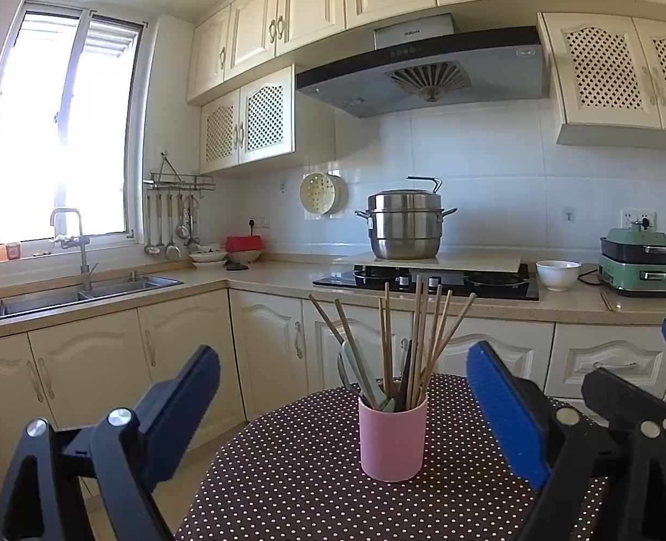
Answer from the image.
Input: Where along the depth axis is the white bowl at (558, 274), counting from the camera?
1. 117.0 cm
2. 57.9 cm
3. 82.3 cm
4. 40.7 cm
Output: 3.
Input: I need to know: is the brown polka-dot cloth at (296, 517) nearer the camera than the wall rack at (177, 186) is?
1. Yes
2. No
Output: 1.
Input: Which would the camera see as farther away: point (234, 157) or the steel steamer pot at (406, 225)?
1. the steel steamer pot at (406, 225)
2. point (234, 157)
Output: 2.
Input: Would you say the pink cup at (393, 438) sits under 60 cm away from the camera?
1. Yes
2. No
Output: 1.
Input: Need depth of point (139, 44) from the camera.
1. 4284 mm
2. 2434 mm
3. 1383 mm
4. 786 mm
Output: 3.
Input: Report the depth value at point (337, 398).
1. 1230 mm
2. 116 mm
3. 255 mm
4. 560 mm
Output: 4.
